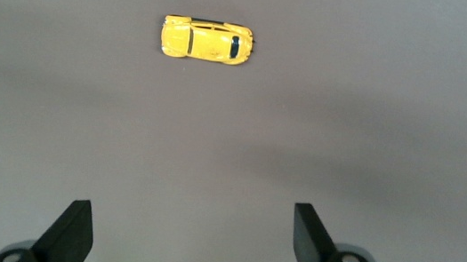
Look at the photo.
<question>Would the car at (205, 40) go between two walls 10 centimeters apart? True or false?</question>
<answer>true</answer>
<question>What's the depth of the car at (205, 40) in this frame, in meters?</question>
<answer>0.384 meters</answer>
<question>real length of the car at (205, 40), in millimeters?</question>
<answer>106 millimeters</answer>
